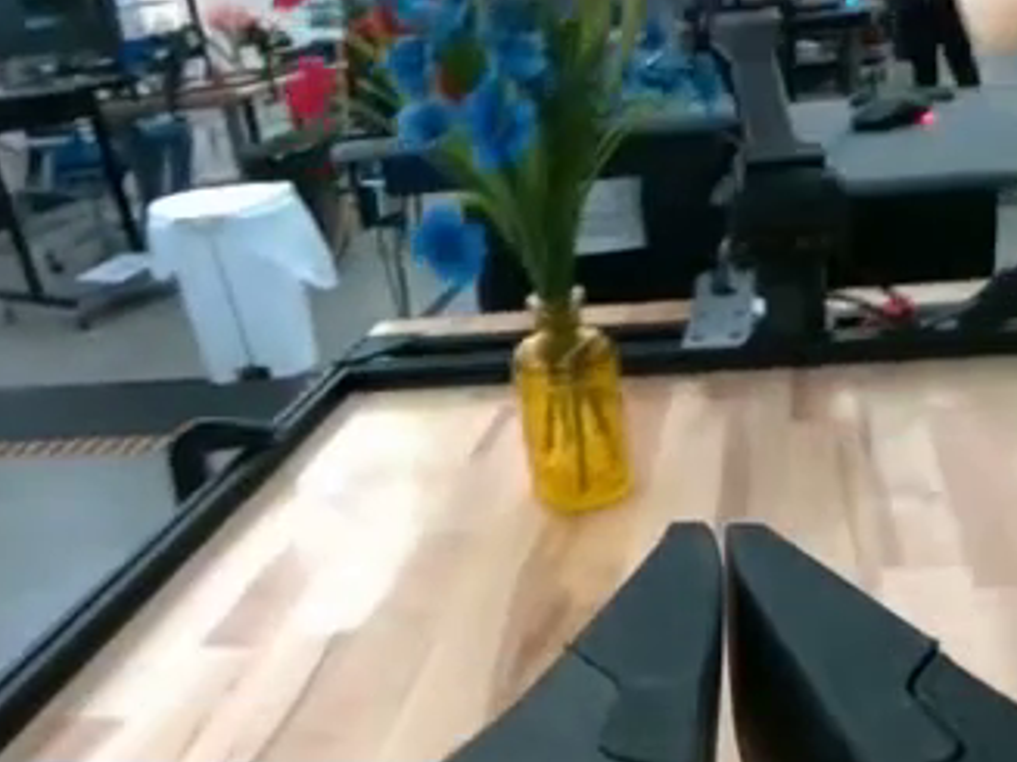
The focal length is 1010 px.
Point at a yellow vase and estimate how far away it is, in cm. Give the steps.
Pixel: (564, 362)
Edges: (555, 303), (589, 509)
Size in pixels = sqrt((589 - 555)^2 + (509 - 303)^2) = 209 px
True size ≈ 12.4 cm
Distance = focal length * true size / size in pixels = 1010 * 12.4 / 209 = 59.9 cm
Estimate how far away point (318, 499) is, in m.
0.657
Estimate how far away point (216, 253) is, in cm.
321.0
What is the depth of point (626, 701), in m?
0.067
